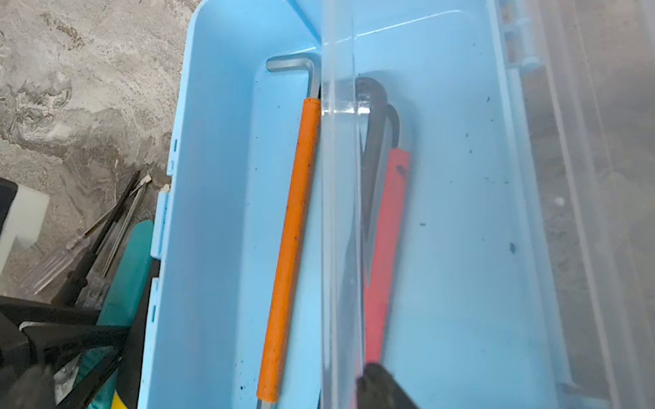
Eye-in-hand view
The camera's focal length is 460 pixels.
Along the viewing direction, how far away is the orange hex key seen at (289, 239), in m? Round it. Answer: approximately 0.26 meters
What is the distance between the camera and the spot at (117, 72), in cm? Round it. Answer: approximately 38 centimeters
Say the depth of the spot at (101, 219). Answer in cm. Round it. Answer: approximately 33 centimeters
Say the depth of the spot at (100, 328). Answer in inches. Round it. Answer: approximately 10 inches
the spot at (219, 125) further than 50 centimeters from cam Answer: no
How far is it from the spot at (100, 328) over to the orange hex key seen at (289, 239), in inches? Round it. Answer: approximately 5 inches
